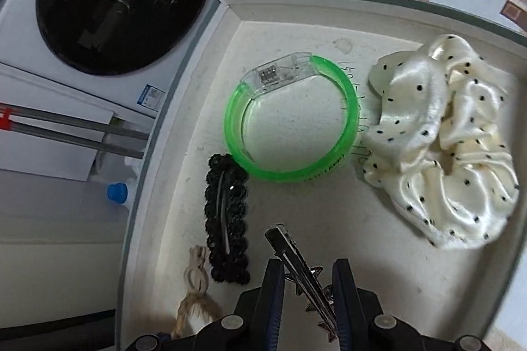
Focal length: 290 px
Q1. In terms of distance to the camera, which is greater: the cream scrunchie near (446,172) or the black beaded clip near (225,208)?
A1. The more distant is the black beaded clip.

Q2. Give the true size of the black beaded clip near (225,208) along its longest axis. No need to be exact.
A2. About 79 mm, I think.

